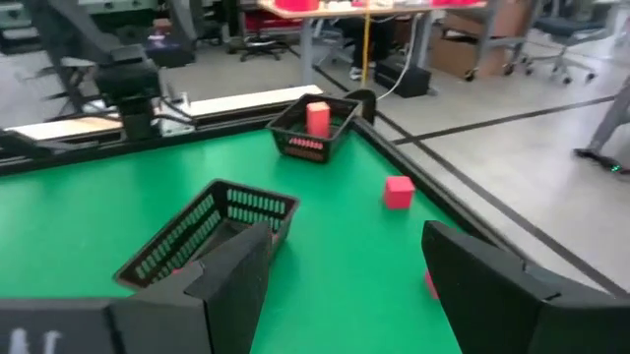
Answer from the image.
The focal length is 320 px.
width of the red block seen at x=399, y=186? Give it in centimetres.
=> 3.4 cm.
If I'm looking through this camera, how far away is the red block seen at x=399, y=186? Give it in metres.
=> 0.410 m.
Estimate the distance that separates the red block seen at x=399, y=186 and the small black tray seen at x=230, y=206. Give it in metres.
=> 0.213 m.
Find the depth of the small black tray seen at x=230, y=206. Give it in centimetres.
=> 38.3 cm.
